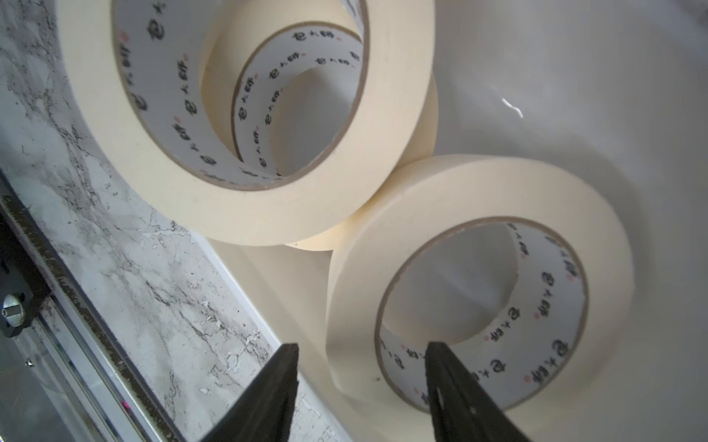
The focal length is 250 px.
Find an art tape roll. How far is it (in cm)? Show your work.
Location: (134, 68)
Endpoints: (87, 122), (416, 122)
Apparent size = 416 − 87 = 329 px
Actual size ≈ 11.1 cm
Distance from the camera = focal length × actual size / apparent size = 250 × 11.1 / 329 = 8.4 cm
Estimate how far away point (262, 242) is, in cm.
8.9
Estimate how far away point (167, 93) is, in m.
0.094
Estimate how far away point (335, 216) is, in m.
0.086
